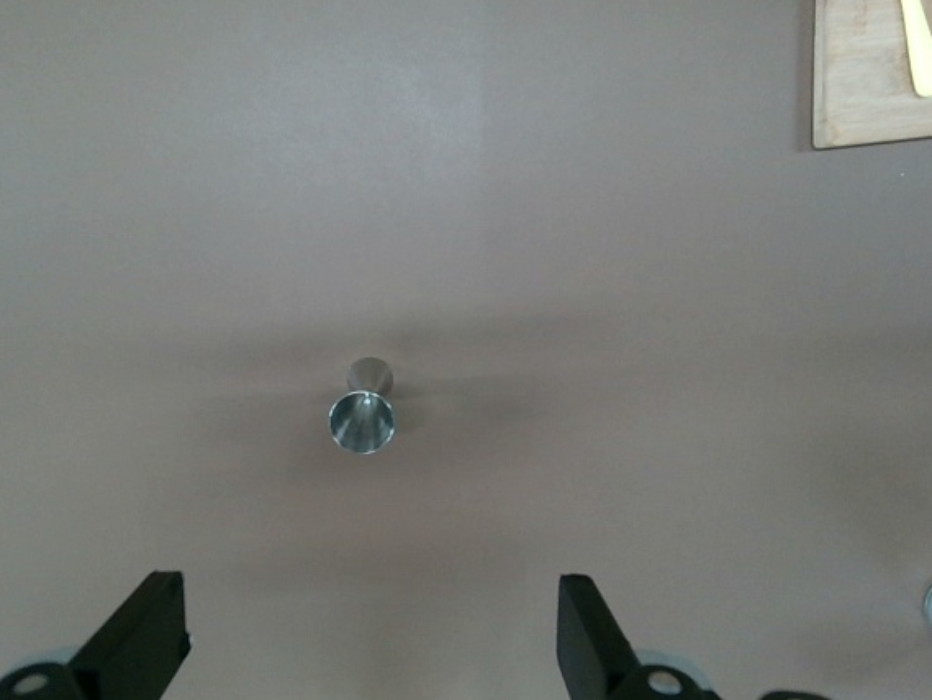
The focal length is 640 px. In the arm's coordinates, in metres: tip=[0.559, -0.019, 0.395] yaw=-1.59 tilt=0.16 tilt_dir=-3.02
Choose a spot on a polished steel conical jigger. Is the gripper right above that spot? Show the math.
Polished steel conical jigger: at (361, 418)
Spot straight below the gripper: (392, 303)
Gap right in the picture ~ -0.023 m
Gap up in the picture ~ -0.063 m
Picture right, in the arm's axes = (cos(yaw), sin(yaw)) = (cos(-1.59), sin(-1.59)) = (-0.019, -1.000)
Picture up, in the arm's axes = (-sin(yaw), cos(yaw)) = (1.000, -0.019)
Move = gap right * picture right + gap up * picture up = -0.023 * (-0.019, -1.000) + (-0.063) * (1.000, -0.019) = (-0.063, 0.024) m
Target = tip + move = (0.559, -0.019) + (-0.063, 0.024) = (0.496, 0.005) m
Length of the move = sqrt((-0.063)**2 + 0.024**2) = 0.067 m
Lined up (within 0.02 m)? 0.067 >= 0.02, so no
